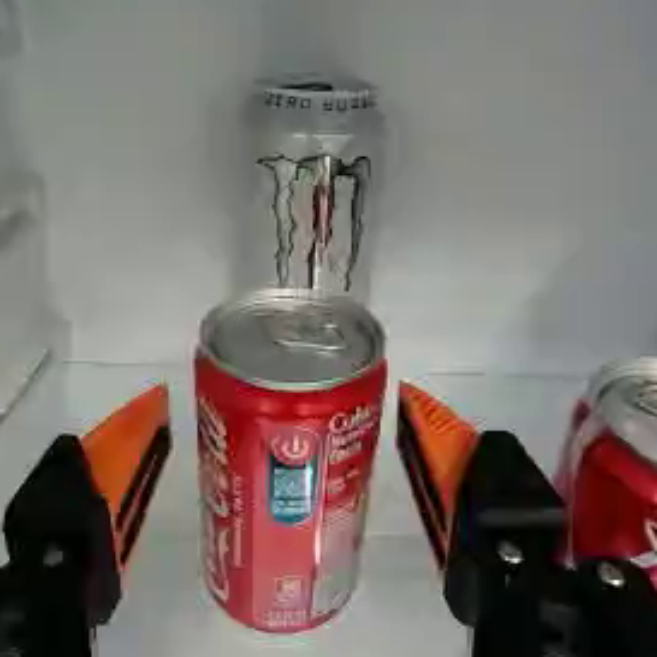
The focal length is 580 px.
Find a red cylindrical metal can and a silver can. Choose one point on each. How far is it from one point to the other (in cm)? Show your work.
Red cylindrical metal can: pixel (289, 359), depth ~ 15.6 cm
Silver can: pixel (311, 131), depth ~ 23.1 cm
Offset across the image ~ 8.5 cm
Depth offset = 23.1 - 15.6 = 7.5 cm
Straight-line distance = sqrt(offset across the image**2 + depth offset**2) = sqrt(8.5**2 + 7.5**2) = 11.3 cm
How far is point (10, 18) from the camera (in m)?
0.27
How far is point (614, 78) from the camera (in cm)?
28.4
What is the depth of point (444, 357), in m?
0.35
